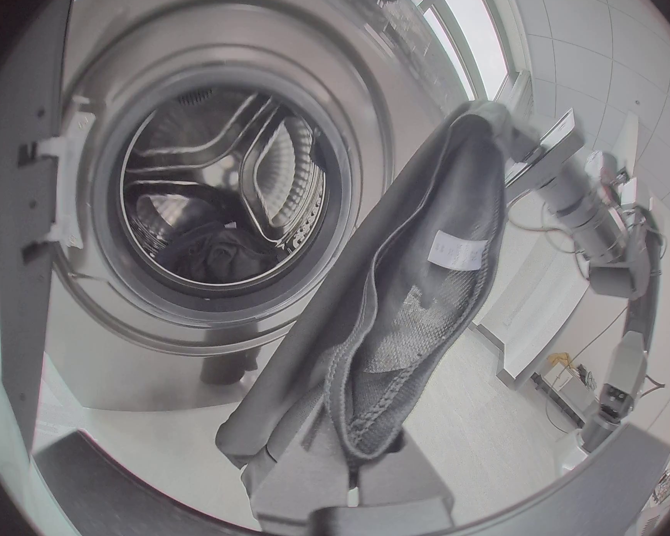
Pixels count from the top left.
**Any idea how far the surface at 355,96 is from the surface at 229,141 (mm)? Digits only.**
308

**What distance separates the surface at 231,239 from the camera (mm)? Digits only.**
320

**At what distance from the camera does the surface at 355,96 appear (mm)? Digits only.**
186

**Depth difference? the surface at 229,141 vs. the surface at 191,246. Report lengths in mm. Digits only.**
50

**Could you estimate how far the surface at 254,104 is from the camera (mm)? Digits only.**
344

